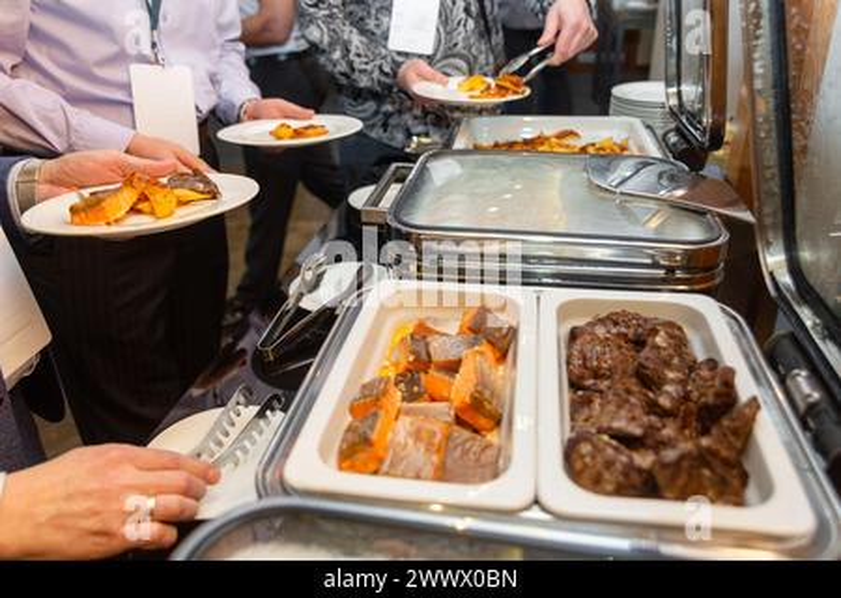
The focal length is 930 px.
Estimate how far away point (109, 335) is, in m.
2.058
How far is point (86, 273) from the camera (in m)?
1.940
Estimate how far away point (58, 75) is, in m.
1.859
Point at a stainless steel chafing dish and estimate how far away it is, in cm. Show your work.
Pixel: (546, 225)
Edges: (370, 199), (726, 251)
Apparent size = √((726 - 370)² + (251 - 199)²) = 360 px
True size ≈ 53.2 cm
Distance from the camera = focal length × true size / apparent size = 930 × 53.2 / 360 = 137.4 cm
